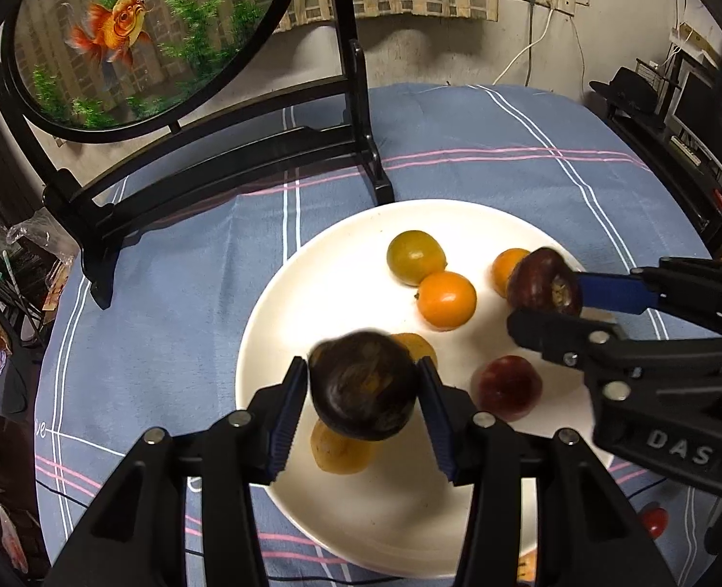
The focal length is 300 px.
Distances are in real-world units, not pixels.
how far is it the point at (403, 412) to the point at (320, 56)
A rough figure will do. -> 925 millimeters.
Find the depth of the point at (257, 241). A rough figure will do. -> 259 millimeters.
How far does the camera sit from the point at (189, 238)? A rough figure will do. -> 271 millimeters.
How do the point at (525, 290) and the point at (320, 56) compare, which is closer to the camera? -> The point at (525, 290).
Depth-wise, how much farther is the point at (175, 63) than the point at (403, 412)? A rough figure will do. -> 47 millimeters.
